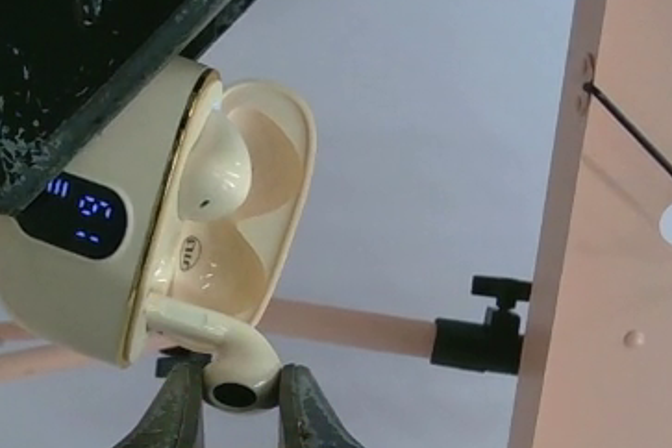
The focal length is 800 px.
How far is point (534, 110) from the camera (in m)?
0.68
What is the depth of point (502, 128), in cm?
67.6
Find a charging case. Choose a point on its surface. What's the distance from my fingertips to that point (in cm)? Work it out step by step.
Where the fingertips would meet: pixel (245, 381), depth ≈ 14.9 cm
Charging case: pixel (73, 287), depth ≈ 13.1 cm
Ahead = object depth - fingertip depth = 13.1 - 14.9 = -1.8 cm
Right of the fingertips ≈ -2.8 cm
Down from the fingertips ≈ -1.8 cm
Total distance = sqrt(ahead^2 + right^2 + down^2) = sqrt((-1.8)^2 + (-2.8)^2 + (-1.8)^2) = 3.8 cm
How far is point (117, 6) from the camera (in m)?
0.11
